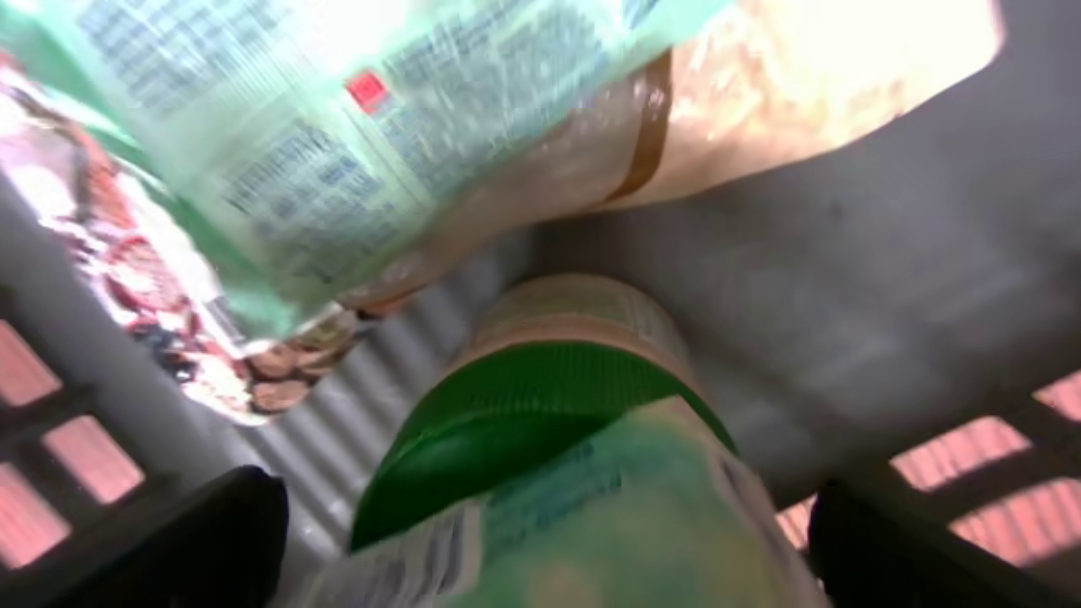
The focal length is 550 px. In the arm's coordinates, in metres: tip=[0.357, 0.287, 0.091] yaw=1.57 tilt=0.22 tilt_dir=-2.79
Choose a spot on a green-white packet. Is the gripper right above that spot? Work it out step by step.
Green-white packet: at (635, 526)
Where the gripper would land: (557, 359)
Gap right in the image ≈ 0.013 m
Gap up in the image ≈ 0.018 m, ignoring height (the point only appears below the landing spot because of the viewpoint)
Image right, in the arm's axes = (cos(yaw), sin(yaw)) = (cos(1.57), sin(1.57)) = (0.001, 1.000)
Image up, in the arm's axes = (-sin(yaw), cos(yaw)) = (-1.000, 0.001)
Move = gap right × image right + gap up × image up = 0.013 × (0.001, 1.000) + 0.018 × (-1.000, 0.001) = (-0.018, 0.013) m
New position = tip + move = (0.357, 0.287) + (-0.018, 0.013) = (0.339, 0.300) m
Distance to move = √((-0.018)² + 0.013²) = 0.022 m
Lined up (within 0.02 m)? 0.022 ≥ 0.02, so no
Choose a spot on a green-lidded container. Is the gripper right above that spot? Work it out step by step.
Green-lidded container: at (576, 353)
Where the gripper would land: (557, 359)
Gap right in the image ≈ 0.006 m
Gap up in the image ≈ 0.026 m
Image right, in the arm's axes = (cos(yaw), sin(yaw)) = (cos(1.57), sin(1.57)) = (0.001, 1.000)
Image up, in the arm's axes = (-sin(yaw), cos(yaw)) = (-1.000, 0.001)
Move = gap right × image right + gap up × image up = 0.006 × (0.001, 1.000) + 0.026 × (-1.000, 0.001) = (-0.026, 0.006) m
New position = tip + move = (0.357, 0.287) + (-0.026, 0.006) = (0.331, 0.293) m
Distance to move = √((-0.026)² + 0.006²) = 0.027 m
Lined up (within 0.02 m)? 0.027 ≥ 0.02, so no
